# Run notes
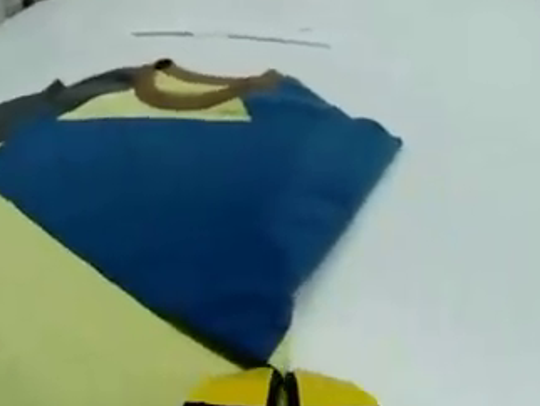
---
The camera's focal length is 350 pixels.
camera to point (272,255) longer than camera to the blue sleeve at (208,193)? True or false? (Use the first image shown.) False
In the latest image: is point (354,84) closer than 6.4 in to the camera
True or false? False
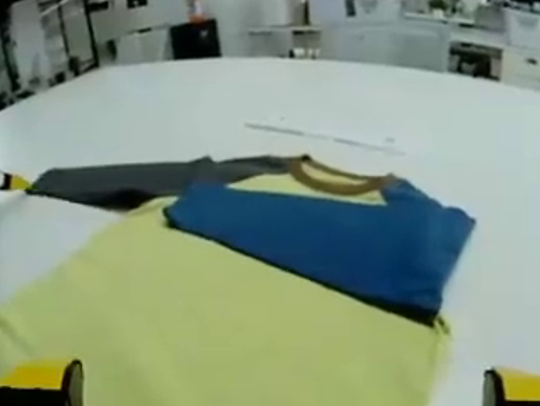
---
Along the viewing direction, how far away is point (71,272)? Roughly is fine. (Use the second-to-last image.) ~6 in
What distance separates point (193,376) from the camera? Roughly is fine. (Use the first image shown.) ~5 in
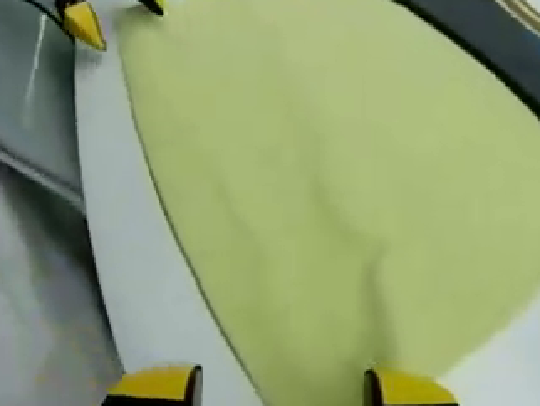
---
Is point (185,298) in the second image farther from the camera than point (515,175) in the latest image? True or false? True
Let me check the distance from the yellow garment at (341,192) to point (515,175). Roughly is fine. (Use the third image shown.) ~4 in
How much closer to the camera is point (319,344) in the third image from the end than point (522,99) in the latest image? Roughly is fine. 3 in
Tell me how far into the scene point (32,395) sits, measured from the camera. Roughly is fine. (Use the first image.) ~5 in
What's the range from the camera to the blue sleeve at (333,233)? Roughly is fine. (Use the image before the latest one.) ~13 in
